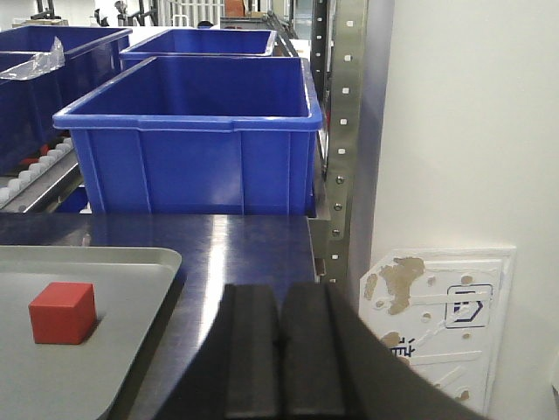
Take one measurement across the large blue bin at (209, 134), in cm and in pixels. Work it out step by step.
Physical size ≈ 31.8 cm
Edges: (71, 133), (314, 136)
Apparent size = √((314 - 71)² + (136 - 133)²) = 243 px
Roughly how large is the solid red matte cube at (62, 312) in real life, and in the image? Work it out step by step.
Physical size ≈ 4.6 cm
Edges: (62, 283), (62, 343)
Apparent size = 343 - 283 = 60 px
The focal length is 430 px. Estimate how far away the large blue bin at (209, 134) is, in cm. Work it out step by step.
Depth = focal length × physical size / apparent size = 430 × 31.8 / 243 = 56.3 cm
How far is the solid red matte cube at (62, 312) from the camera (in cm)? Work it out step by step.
Depth = focal length × physical size / apparent size = 430 × 4.6 / 60 = 33.0 cm
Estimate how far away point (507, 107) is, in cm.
77.2
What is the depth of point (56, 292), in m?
0.344
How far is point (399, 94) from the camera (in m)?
0.775
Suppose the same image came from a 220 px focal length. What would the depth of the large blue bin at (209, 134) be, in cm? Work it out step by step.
Depth = focal length × physical size / apparent size = 220 × 31.8 / 243 = 28.8 cm
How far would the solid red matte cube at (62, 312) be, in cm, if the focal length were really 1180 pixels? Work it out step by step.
Depth = focal length × physical size / apparent size = 1180 × 4.6 / 60 = 90.5 cm
